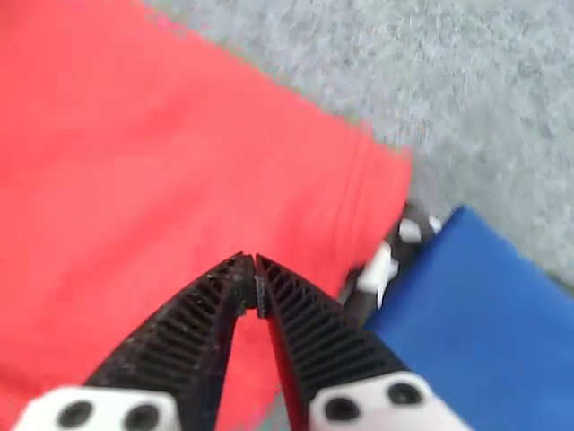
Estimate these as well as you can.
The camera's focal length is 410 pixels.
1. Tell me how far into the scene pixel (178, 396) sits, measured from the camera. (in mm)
78
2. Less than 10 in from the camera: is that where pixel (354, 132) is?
yes
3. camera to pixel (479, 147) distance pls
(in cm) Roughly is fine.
22
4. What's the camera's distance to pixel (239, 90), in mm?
183
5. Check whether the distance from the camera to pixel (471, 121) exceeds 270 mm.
no
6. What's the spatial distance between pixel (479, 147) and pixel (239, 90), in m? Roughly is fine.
0.13
